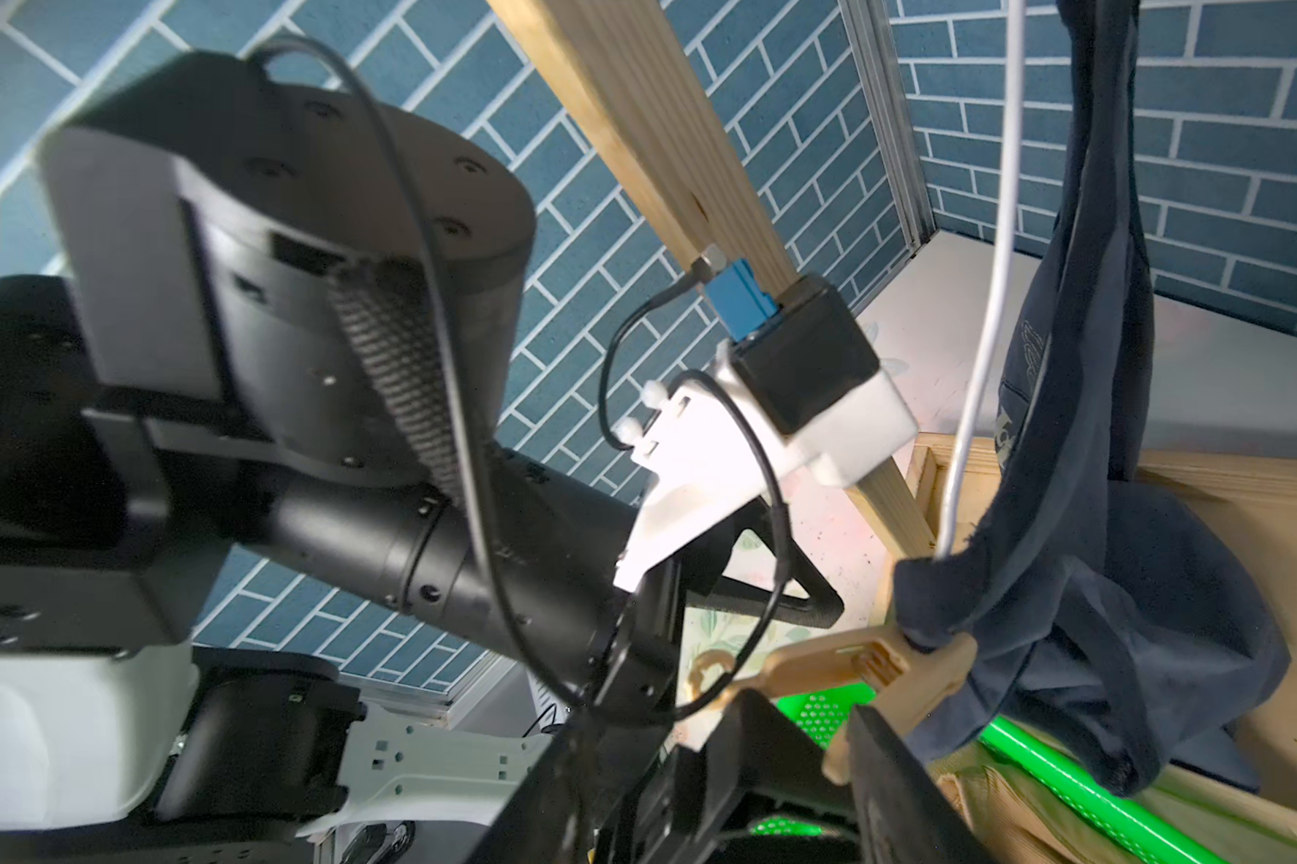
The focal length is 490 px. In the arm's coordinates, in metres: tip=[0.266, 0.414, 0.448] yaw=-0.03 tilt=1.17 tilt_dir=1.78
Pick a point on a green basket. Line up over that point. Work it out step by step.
Green basket: pixel (1118, 817)
Where the gripper would land: (968, 822)
Gap right in the picture ≈ 0.093 m
Gap up in the picture ≈ 0.000 m
Picture right, in the arm's axes = (cos(yaw), sin(yaw)) = (cos(-0.03), sin(-0.03)) = (1.000, -0.030)
Picture up, in the arm's axes = (-sin(yaw), cos(yaw)) = (0.030, 1.000)
Move = gap right * picture right + gap up * picture up = 0.093 * (1.000, -0.030) + 0.000 * (0.030, 1.000) = (0.093, -0.003) m
Target = tip + move = (0.266, 0.414) + (0.093, -0.003) = (0.359, 0.411) m
Distance to move = sqrt(0.093^2 + (-0.003)^2) = 0.093 m
Already lined up (within 0.02 m)? 0.093 >= 0.02, so no
